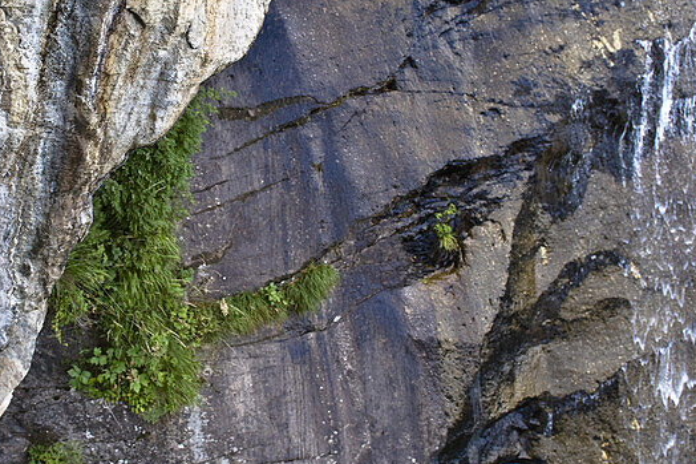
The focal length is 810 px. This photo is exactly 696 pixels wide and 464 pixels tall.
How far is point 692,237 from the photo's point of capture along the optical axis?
7.84 metres

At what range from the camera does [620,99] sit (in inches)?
294

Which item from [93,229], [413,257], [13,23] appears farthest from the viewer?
[413,257]

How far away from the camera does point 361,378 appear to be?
6919 millimetres

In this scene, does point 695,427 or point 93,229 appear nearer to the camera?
point 93,229

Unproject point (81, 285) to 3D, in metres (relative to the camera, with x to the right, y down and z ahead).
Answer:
(-2.04, 0.41, 5.97)

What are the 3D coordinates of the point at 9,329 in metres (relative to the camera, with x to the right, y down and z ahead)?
(-2.34, 0.68, 5.33)

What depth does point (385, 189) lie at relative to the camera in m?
6.87

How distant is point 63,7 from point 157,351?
2.88 m

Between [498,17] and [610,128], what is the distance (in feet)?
4.48

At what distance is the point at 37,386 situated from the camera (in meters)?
6.05

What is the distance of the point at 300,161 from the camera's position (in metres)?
6.66

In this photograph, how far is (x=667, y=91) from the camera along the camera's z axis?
7.66 metres

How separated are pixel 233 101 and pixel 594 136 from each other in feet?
10.4

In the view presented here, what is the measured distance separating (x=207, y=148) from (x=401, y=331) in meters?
2.22

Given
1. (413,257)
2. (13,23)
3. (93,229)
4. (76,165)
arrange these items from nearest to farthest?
(13,23) → (76,165) → (93,229) → (413,257)

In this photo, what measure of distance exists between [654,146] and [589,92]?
0.85 m

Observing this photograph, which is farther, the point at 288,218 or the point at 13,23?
the point at 288,218

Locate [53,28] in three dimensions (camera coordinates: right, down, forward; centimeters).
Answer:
(-164, -114, 429)

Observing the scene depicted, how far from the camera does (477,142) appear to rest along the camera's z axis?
7064mm

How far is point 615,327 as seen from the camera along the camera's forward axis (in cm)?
753

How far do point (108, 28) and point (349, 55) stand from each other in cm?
272
